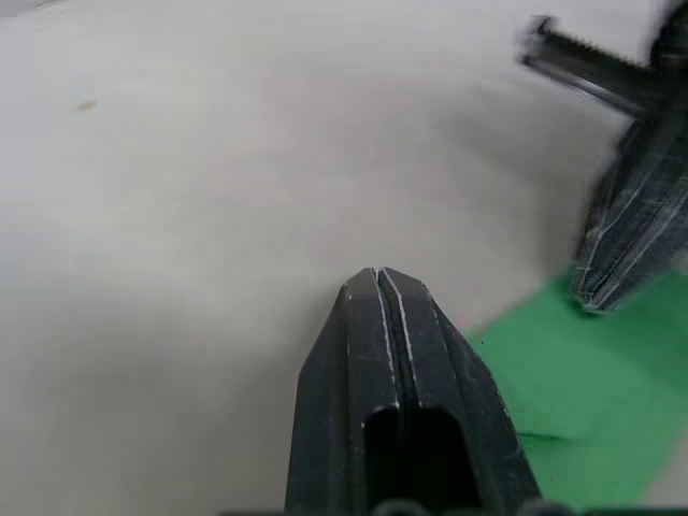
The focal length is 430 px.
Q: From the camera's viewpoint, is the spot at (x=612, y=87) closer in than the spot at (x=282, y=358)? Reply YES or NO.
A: NO.
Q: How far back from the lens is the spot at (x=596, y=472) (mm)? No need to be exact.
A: The camera is separated from the spot at (x=596, y=472) by 78 millimeters.
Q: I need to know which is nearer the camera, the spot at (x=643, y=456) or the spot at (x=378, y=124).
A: Of the spot at (x=378, y=124) and the spot at (x=643, y=456), the one nearer the lens is the spot at (x=643, y=456).
